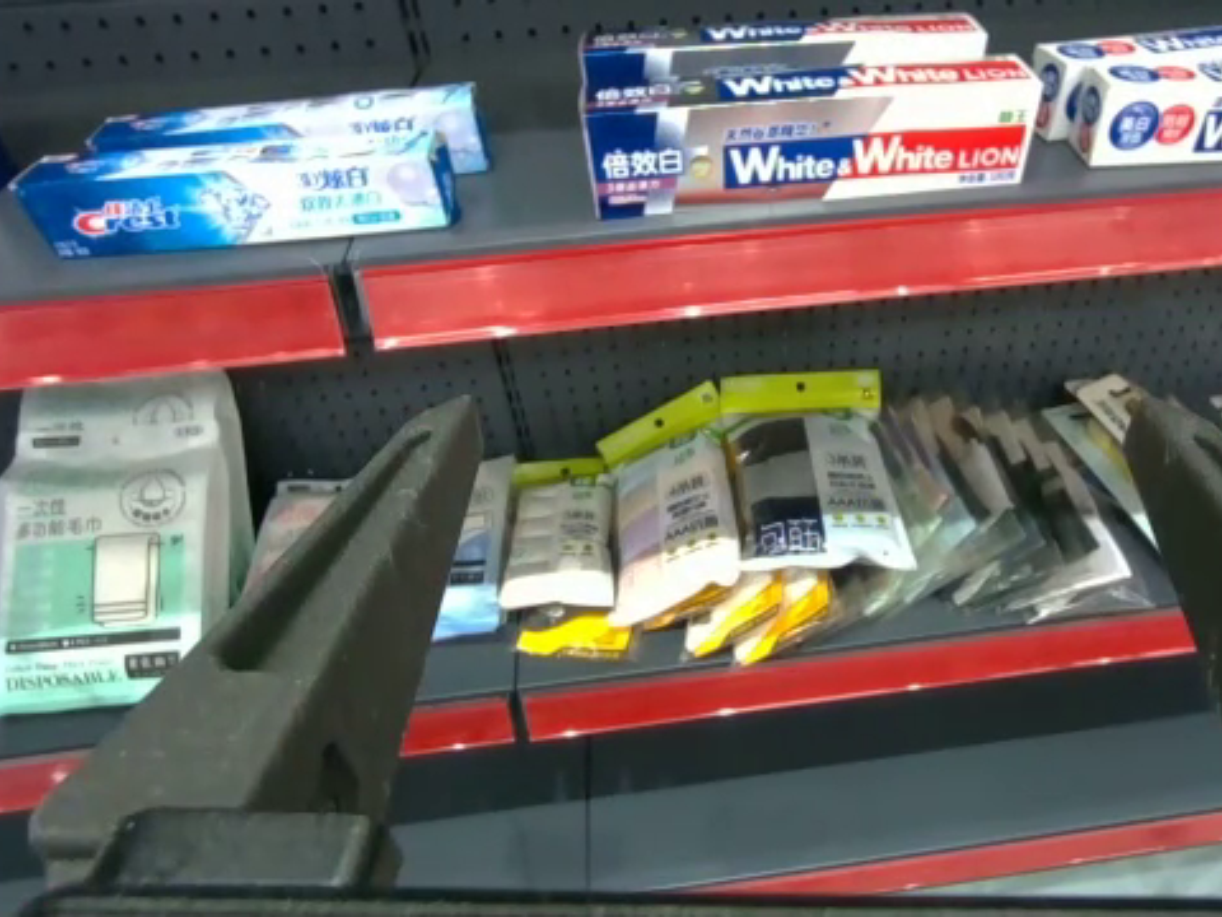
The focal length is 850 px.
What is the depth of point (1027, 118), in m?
0.418
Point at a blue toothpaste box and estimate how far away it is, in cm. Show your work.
Pixel: (230, 194)
Edges: (28, 209), (449, 179)
Span in pixels = √((449 − 28)² + (209 − 179)²) = 422 px
True span ≈ 20.0 cm
Depth = focal length × true span / span in pixels = 850 × 20.0 / 422 = 40.3 cm
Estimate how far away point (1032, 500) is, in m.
0.770
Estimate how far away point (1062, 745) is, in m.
1.002
